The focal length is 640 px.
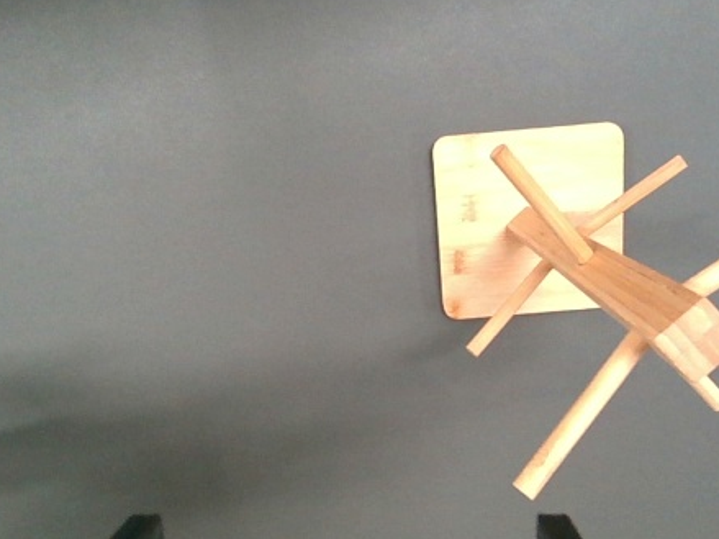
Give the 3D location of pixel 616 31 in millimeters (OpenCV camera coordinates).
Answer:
(216, -198, 535)

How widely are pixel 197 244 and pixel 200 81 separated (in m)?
0.14

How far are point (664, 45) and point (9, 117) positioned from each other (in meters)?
0.57

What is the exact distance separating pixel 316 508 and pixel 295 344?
173 millimetres

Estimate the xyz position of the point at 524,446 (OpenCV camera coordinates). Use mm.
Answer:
(161, 173, 602)

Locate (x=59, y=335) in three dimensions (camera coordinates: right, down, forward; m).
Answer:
(-0.286, 0.063, 0.608)

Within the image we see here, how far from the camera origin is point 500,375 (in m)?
0.59

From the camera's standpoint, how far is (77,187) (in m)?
0.58

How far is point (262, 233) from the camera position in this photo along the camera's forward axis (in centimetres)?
58.1

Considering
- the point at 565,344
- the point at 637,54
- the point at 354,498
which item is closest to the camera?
the point at 637,54

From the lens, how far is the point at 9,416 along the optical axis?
62.6 cm

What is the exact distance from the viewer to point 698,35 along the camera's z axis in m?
0.53

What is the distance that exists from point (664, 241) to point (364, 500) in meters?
0.38

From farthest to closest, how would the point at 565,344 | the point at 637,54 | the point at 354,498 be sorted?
1. the point at 354,498
2. the point at 565,344
3. the point at 637,54

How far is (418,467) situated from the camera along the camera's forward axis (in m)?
0.61

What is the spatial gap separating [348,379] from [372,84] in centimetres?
26.8

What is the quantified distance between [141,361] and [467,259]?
323 millimetres

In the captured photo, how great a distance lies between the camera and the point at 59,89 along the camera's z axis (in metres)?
0.57

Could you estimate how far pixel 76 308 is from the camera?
60.3cm

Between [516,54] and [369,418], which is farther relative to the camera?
[369,418]

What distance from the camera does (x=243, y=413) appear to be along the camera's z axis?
612 millimetres

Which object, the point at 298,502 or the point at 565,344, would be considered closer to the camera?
the point at 565,344

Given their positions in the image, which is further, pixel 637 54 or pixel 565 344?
pixel 565 344
